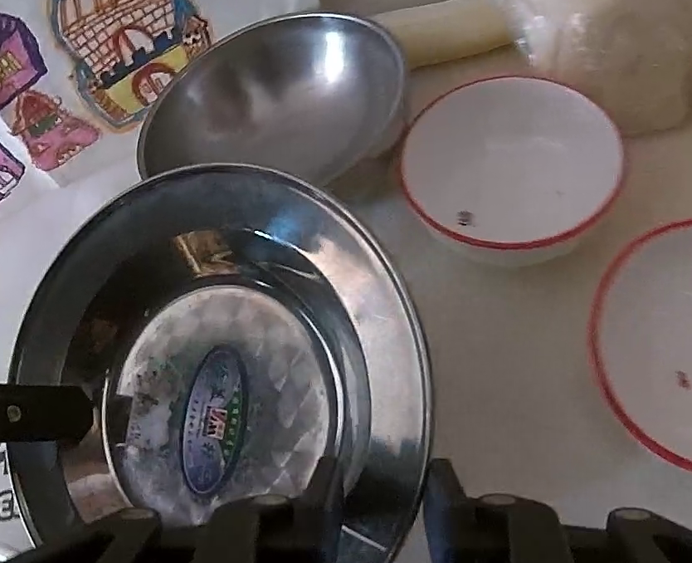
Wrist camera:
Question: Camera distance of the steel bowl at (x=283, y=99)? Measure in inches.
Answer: approximately 11.1 inches

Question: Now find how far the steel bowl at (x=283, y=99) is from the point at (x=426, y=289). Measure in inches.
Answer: approximately 4.5 inches

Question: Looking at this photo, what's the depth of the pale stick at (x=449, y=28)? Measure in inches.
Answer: approximately 11.7 inches

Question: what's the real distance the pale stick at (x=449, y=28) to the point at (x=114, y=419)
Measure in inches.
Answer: approximately 9.6 inches

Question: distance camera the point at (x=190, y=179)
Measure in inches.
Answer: approximately 7.1 inches

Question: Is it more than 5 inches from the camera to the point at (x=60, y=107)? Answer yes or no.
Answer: yes

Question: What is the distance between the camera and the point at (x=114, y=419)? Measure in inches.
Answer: approximately 7.4 inches

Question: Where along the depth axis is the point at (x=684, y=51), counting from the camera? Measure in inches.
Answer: approximately 8.5 inches

